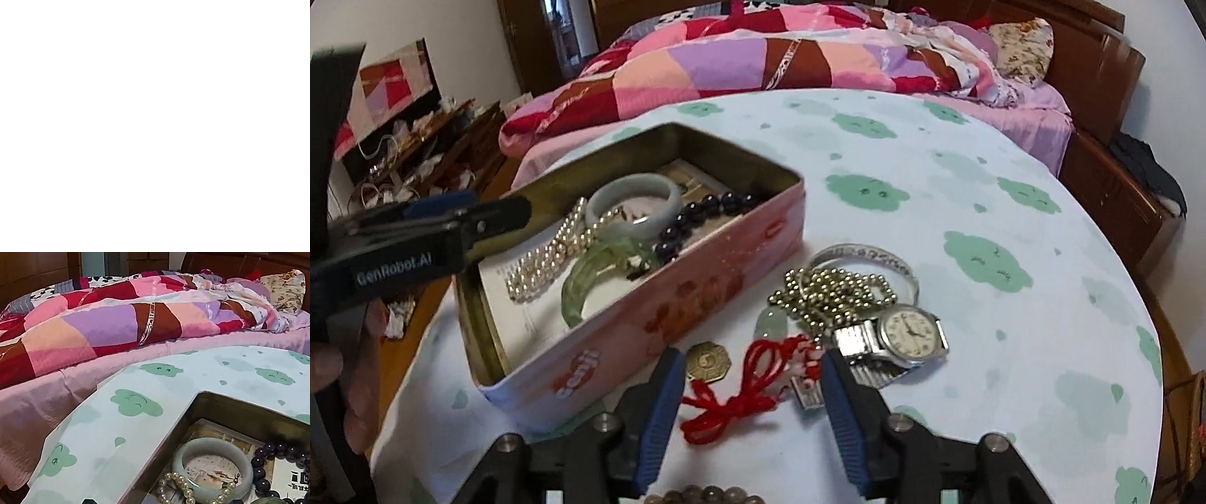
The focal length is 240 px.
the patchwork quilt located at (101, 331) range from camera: 0.786 meters
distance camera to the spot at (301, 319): 1.321 meters
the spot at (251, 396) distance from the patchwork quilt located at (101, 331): 0.596 meters
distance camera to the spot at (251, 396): 0.315 meters
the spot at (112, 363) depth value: 0.766 meters
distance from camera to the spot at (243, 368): 0.382 meters
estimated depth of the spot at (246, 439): 0.236 meters
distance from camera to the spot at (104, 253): 3.523 meters
